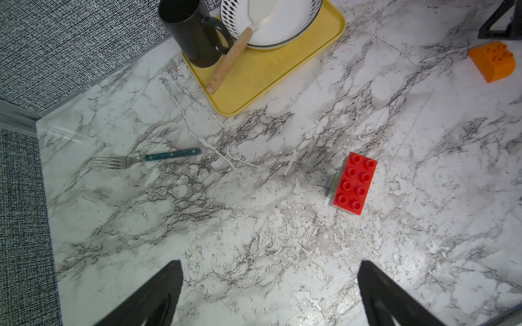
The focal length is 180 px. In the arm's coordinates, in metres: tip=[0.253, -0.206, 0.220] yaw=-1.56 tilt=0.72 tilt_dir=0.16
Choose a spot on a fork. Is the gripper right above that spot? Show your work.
Fork: pixel (146, 159)
Where the gripper would land: (283, 231)
Offset right in the picture ≈ -0.266 m
Offset up in the picture ≈ 0.125 m
Picture right, in the arm's axes = (cos(yaw), sin(yaw)) = (cos(-1.56), sin(-1.56)) = (0.011, -1.000)
Picture up, in the arm's axes = (-sin(yaw), cos(yaw)) = (1.000, 0.011)
Move = offset right × picture right + offset up × picture up = -0.266 × (0.011, -1.000) + 0.125 × (1.000, 0.011) = (0.122, 0.267) m
Goal = tip + move = (0.253, -0.206) + (0.122, 0.267) = (0.375, 0.061) m
Length of the move = √(0.122² + 0.267²) = 0.294 m
Lined up (within 0.02 m)? 0.294 ≥ 0.02, so no
